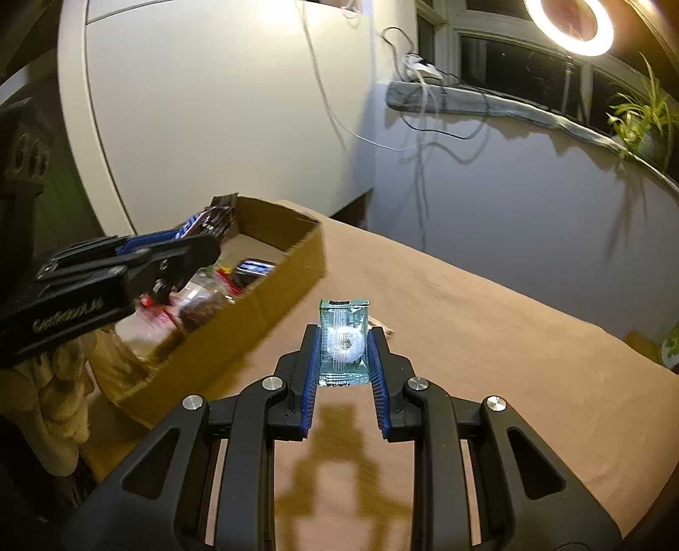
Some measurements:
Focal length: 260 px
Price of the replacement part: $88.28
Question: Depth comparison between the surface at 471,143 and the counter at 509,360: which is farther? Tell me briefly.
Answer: The surface at 471,143 is farther.

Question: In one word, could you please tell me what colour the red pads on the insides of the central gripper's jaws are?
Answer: Blue

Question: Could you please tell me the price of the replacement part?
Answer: The replacement part costs $88.28.

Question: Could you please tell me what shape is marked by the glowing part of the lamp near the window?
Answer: A ring

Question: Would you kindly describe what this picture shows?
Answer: A black robotic gripper holds a small wrapped item above a brown-covered work surface, with a box of packaged things, another robot arm, a pale wall and a window around it.

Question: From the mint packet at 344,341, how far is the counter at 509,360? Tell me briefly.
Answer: roughly 17.6 centimeters

